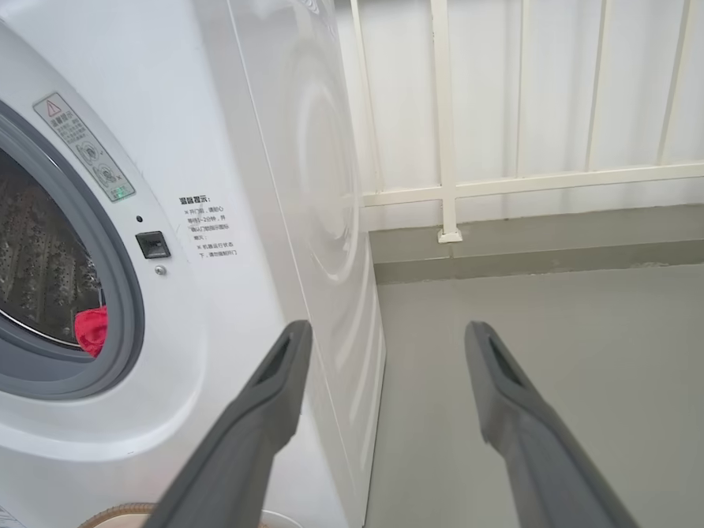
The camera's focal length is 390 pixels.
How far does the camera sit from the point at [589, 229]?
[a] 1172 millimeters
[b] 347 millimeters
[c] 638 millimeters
[a] 1172 millimeters
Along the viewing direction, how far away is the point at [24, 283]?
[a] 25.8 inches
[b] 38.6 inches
[a] 25.8 inches
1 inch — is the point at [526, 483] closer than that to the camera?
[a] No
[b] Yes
[a] No
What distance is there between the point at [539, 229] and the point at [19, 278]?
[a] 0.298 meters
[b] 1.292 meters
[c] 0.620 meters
[b] 1.292 meters
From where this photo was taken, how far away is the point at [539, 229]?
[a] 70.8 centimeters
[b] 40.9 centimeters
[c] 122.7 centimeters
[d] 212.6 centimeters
[c] 122.7 centimeters
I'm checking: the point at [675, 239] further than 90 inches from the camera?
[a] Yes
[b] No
[b] No
